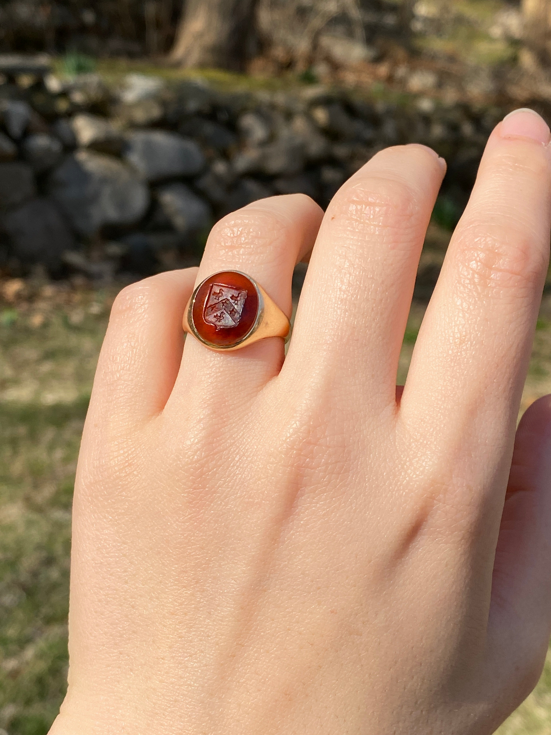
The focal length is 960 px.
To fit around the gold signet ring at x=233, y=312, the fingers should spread 2.1 centimeters.
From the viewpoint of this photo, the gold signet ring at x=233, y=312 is 19.0 centimeters away.
